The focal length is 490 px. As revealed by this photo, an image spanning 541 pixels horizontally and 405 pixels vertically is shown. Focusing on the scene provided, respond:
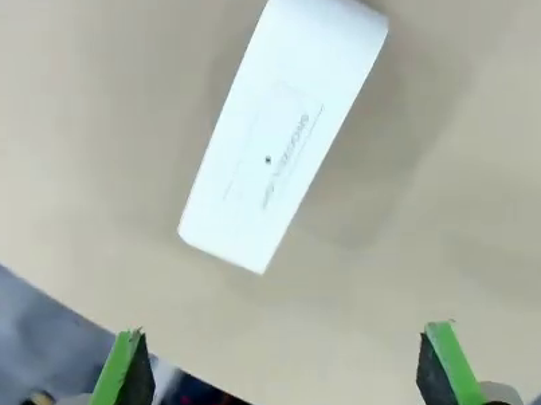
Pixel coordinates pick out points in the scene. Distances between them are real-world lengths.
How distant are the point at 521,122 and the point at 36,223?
35.3 centimetres

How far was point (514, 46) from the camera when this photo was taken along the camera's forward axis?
221mm

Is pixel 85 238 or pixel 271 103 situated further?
pixel 85 238

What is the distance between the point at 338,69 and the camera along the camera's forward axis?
0.184m

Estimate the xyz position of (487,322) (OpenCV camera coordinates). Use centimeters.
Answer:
(14.9, 8.2, 30.4)

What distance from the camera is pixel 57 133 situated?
0.316 metres

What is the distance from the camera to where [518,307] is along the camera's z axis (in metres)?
0.293

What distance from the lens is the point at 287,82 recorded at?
0.620 ft

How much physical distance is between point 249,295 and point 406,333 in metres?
0.115

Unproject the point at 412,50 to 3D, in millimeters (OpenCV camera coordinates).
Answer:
(73, -79, 237)

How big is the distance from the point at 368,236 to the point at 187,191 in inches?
4.68

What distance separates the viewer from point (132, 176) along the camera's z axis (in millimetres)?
318

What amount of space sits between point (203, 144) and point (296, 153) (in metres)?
0.106

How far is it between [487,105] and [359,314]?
0.544ft

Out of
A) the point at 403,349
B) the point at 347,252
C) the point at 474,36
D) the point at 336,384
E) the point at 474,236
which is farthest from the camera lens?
the point at 336,384

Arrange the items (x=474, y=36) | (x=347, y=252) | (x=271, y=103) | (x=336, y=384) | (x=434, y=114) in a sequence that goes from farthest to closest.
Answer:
1. (x=336, y=384)
2. (x=347, y=252)
3. (x=434, y=114)
4. (x=474, y=36)
5. (x=271, y=103)

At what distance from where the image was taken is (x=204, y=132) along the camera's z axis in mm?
289

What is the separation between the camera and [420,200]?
275mm

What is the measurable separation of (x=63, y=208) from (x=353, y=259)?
21.6cm

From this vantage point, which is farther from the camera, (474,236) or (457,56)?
(474,236)

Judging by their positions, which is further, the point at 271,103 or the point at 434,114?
the point at 434,114

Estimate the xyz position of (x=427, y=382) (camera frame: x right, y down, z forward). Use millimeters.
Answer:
(45, 52, 127)

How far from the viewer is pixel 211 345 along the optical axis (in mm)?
377
